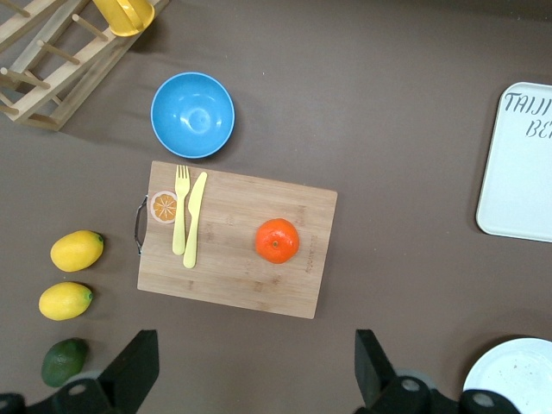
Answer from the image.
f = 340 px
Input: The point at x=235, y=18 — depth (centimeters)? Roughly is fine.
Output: 57 centimeters.
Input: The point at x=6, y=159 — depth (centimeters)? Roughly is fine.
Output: 60 centimeters.
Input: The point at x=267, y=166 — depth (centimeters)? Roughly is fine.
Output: 60 centimeters.
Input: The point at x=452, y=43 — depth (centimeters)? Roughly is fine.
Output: 57 centimeters.
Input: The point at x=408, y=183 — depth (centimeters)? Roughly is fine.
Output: 60 centimeters.
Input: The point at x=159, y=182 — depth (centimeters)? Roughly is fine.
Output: 59 centimeters.
